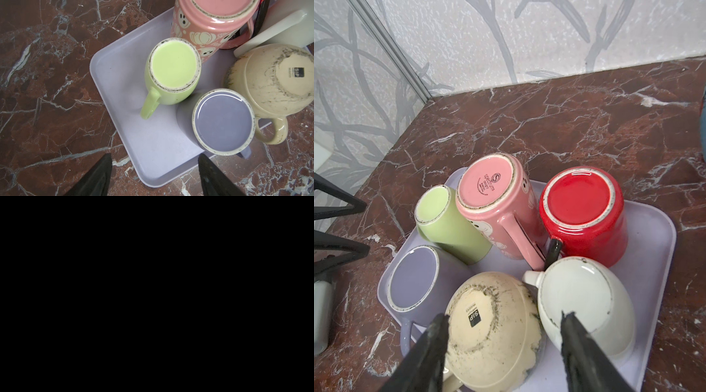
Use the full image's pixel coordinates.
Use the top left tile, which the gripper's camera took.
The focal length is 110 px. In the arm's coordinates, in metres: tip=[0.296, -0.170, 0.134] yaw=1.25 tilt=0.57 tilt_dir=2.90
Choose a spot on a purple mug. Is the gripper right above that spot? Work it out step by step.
Purple mug: pixel (223, 121)
Going straight down, the gripper lands at: (158, 132)
Offset right in the picture ~ 0.080 m
Offset up in the picture ~ 0.028 m
Picture right, in the arm's axes = (cos(yaw), sin(yaw)) = (cos(1.25), sin(1.25)) = (0.315, 0.949)
Picture up, in the arm's axes = (-sin(yaw), cos(yaw)) = (-0.949, 0.315)
Move = offset right * picture right + offset up * picture up = 0.080 * (0.315, 0.949) + 0.028 * (-0.949, 0.315) = (-0.001, 0.085) m
Goal = tip + move = (0.296, -0.170) + (-0.001, 0.085) = (0.295, -0.085) m
Distance to move = sqrt((-0.001)**2 + 0.085**2) = 0.085 m
Lined up (within 0.02 m)? 0.085 >= 0.02, so no
